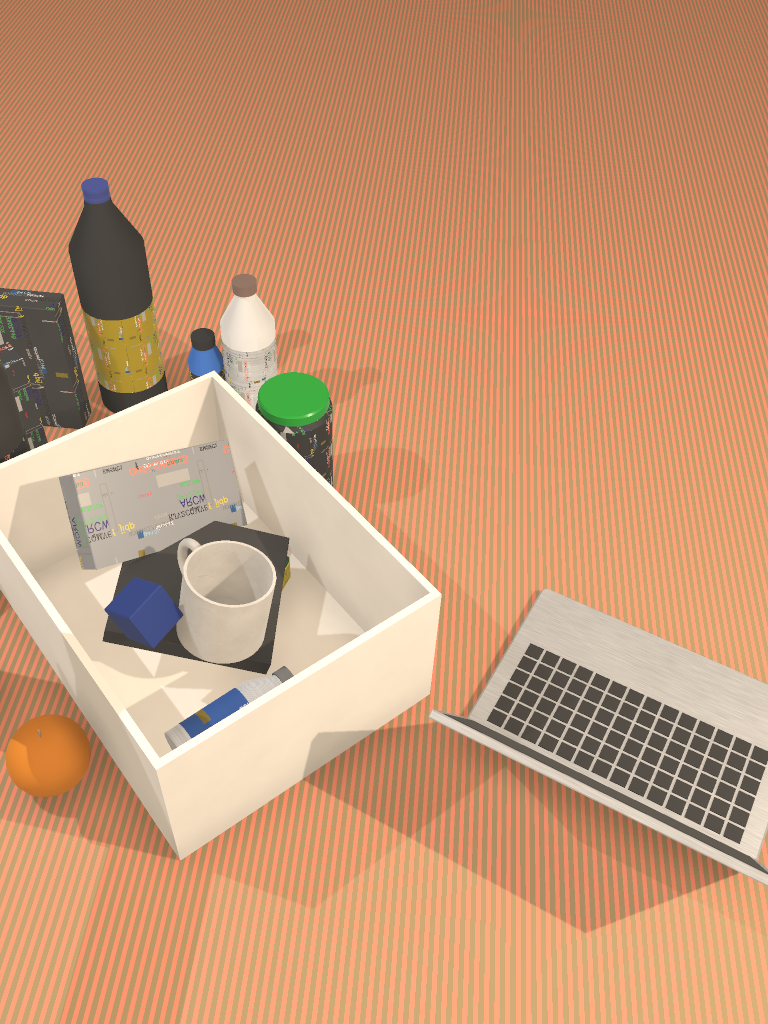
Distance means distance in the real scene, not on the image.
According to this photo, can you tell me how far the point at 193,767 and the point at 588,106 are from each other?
1628mm

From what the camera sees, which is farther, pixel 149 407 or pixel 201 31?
pixel 201 31

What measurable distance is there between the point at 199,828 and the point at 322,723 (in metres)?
0.145

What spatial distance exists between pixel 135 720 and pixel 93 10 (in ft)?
5.968

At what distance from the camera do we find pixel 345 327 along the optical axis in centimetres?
149.5

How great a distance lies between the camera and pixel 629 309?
154.8 centimetres

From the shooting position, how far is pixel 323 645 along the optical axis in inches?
43.58

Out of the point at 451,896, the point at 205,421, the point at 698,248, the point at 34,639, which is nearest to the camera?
the point at 451,896

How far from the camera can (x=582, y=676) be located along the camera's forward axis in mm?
1079

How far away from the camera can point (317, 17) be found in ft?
7.381

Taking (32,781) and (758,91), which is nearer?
(32,781)

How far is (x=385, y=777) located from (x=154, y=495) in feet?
1.229

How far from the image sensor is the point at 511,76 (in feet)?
6.825

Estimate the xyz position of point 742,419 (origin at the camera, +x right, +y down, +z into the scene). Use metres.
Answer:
(0.487, -0.126, 1.385)

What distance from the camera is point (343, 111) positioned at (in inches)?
76.91

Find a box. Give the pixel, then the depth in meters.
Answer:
[150,502], 1.064 meters

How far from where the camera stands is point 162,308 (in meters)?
1.512

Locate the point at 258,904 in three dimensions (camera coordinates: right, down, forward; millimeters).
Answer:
(-113, 353, 917)
